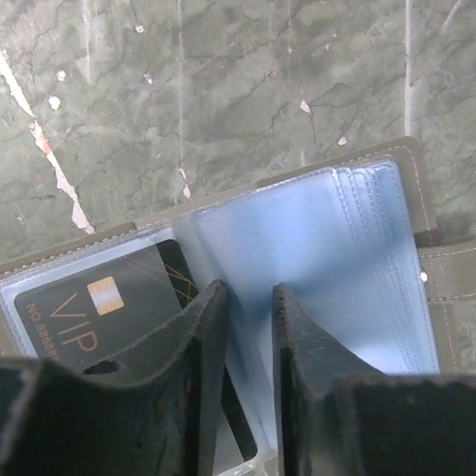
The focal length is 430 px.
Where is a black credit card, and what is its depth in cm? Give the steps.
Position in the image: (91, 311)
Edges: (31, 339), (191, 276)
Apparent span = √((191 − 31)² + (339 − 276)²) = 172 px
True span ≈ 5.8 cm
Depth = focal length × true span ÷ apparent span = 430 × 5.8 ÷ 172 = 14.5 cm
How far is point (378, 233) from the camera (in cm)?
14.9
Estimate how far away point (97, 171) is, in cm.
14.2
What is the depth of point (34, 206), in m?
0.142
